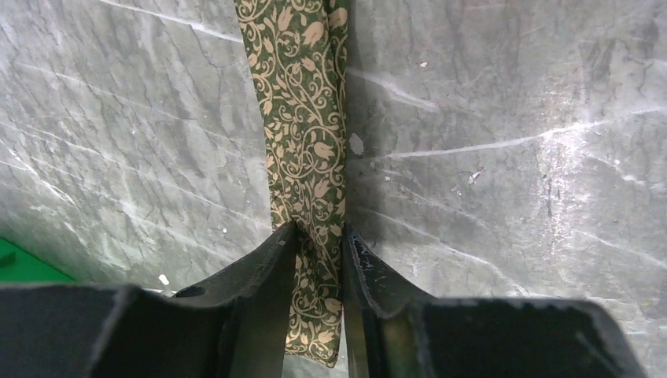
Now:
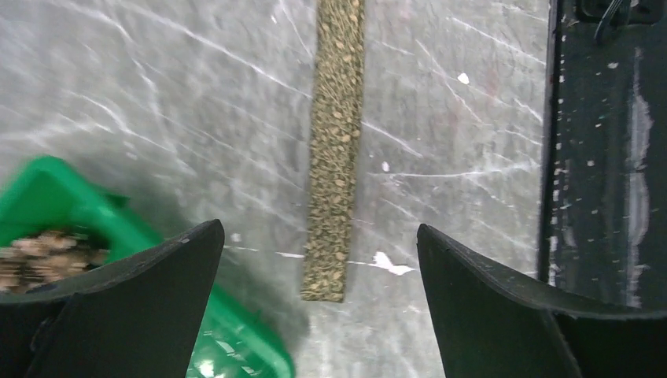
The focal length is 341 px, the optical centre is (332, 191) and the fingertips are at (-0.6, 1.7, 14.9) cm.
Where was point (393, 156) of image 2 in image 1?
[370, 119]
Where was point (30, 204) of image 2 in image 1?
out of view
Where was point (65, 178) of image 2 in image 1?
out of view
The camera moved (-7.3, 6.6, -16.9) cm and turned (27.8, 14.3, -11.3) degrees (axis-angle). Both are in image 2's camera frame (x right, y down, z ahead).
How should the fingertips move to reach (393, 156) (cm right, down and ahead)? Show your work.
Match in image 1: (370, 119)
Lens distortion: small
With the camera's turn undone = (370, 119) rotated by (-27.8, -14.3, 11.3) degrees = (280, 288)
Disparity in y = 288 - 156 = 132 px
Pixels from centre = 288 - 191 = 97 px
Depth = (focal length * move down - pixels from centre * move ahead) / disparity = (341 * 6.6 - 97 * (-16.9)) / 132 = (2250.6 - (-1639.3)) / 132 = 3889.9 / 132 = 29.5 cm
Right of the camera = (x - centre x) * depth / focal length = (393 - 332) * 29.5 / 341 = 5.3 cm
Down from the camera = (y - centre y) * depth / focal length = (156 - 191) * 29.5 / 341 = -3.0 cm
From the fingertips = (right, down, depth) - fingertips = (5.3, -3.0, 29.5) - (-0.6, 1.7, 14.9) = (5.9, -4.7, 14.6) cm
Is that point where the fingertips would close? no
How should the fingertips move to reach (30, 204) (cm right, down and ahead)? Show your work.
Match in image 1: out of view, so can't triangulate
Depth by eye ~ 25.4 cm
Right of the camera ~ -22.9 cm
Down from the camera ~ 1.0 cm
From the fingertips = (right, down, depth) - fingertips = (-22.9, 1.0, 25.4) - (-0.6, 1.7, 14.9) = (-22.3, -0.7, 10.5) cm
Is that point where the fingertips would close? no
